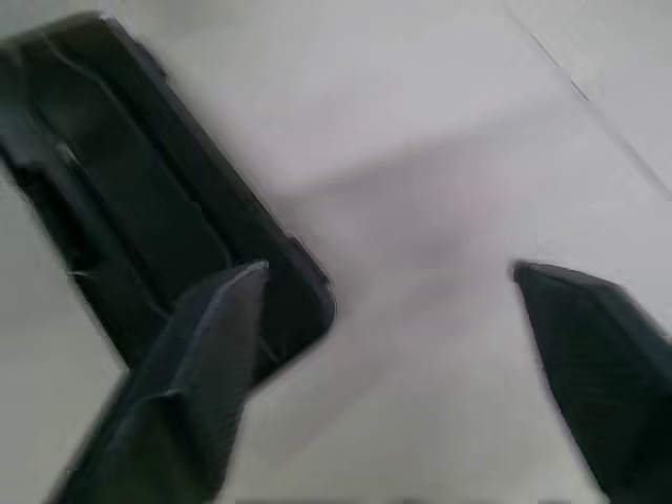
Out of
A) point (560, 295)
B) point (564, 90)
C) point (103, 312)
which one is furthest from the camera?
point (564, 90)

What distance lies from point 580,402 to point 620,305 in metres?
0.02

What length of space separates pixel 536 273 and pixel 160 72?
0.22 metres

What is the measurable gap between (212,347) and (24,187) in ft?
0.57

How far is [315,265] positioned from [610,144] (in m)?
0.20

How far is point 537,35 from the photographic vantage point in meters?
0.28

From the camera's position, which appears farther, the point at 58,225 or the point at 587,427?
the point at 58,225

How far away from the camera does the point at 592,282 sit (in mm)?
75

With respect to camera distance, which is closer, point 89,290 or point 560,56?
point 89,290

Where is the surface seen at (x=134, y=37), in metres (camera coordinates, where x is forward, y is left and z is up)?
(0.237, 0.115, 0.124)

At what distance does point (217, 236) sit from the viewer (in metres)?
0.18

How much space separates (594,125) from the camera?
258mm

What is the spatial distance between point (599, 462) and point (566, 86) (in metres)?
0.27

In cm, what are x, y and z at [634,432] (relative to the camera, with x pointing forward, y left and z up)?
(6.2, -4.5, -2.7)

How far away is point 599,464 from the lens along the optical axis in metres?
0.07

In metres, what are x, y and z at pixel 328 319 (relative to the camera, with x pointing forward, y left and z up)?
(0.165, 0.002, -0.027)

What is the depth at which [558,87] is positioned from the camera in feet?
0.88

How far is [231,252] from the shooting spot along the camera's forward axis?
176mm

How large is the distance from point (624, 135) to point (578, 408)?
24.9cm

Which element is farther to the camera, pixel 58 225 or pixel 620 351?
pixel 58 225

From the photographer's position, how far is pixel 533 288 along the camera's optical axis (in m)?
0.09

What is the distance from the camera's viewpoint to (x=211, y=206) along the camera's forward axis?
18.4 centimetres

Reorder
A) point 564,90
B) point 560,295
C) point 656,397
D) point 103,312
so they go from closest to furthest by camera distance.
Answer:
1. point 656,397
2. point 560,295
3. point 103,312
4. point 564,90
